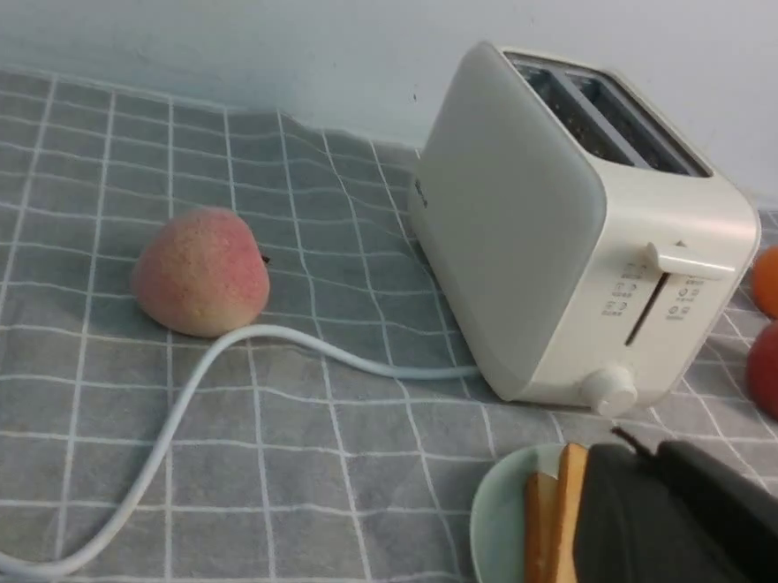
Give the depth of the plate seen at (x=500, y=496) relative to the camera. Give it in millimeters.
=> 427 millimeters.
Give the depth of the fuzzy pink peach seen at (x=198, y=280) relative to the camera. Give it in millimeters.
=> 436 millimeters.
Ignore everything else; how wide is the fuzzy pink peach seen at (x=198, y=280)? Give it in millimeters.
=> 73 millimeters.
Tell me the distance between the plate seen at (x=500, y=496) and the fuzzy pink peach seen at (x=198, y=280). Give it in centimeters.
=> 20.0 centimeters.
